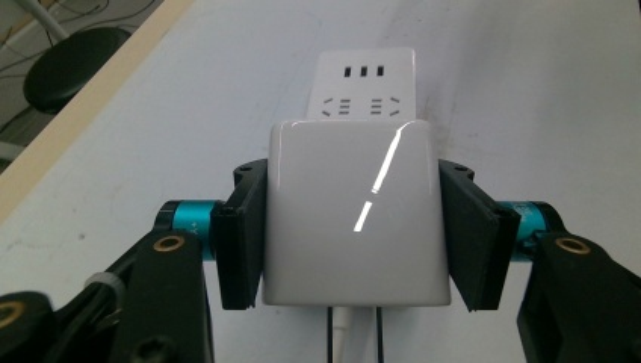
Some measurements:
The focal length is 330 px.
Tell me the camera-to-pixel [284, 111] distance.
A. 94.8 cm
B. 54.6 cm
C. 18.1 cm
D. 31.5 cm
D. 31.5 cm
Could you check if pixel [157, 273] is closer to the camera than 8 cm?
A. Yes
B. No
A. Yes
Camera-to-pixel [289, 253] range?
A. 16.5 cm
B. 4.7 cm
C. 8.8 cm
C. 8.8 cm
